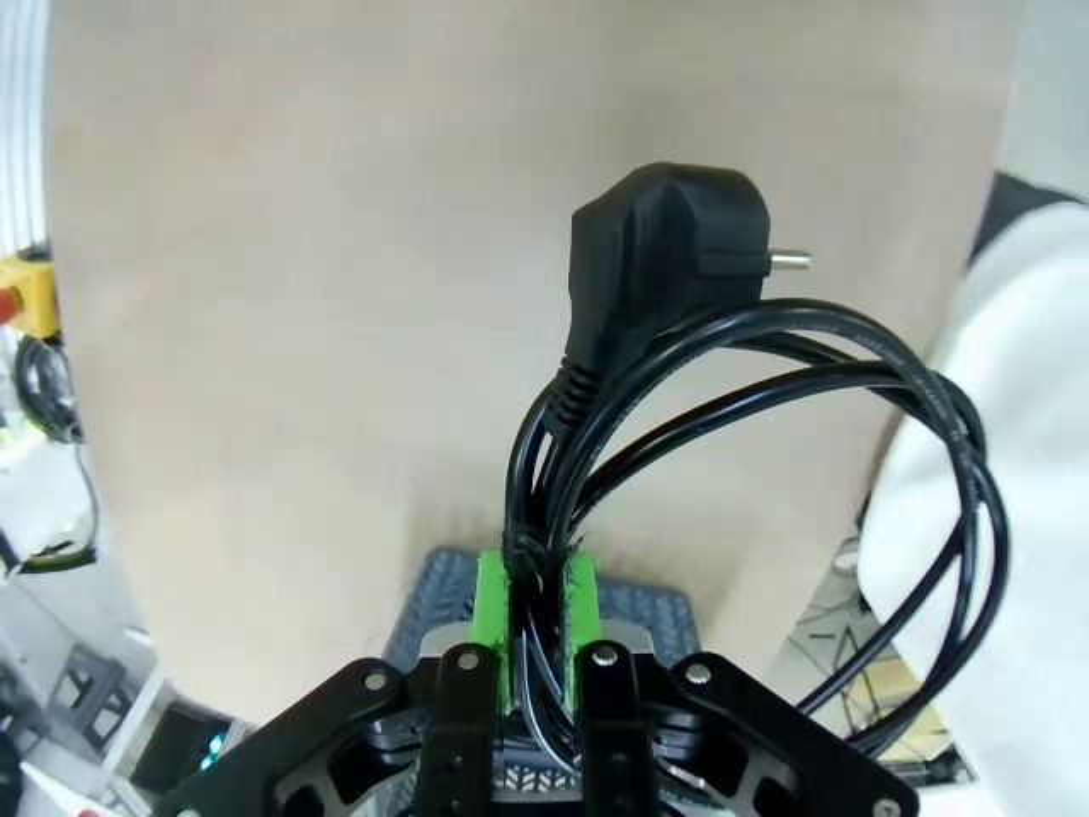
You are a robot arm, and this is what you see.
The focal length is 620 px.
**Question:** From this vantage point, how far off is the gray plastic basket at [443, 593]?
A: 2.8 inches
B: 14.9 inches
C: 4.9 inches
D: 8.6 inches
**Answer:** B

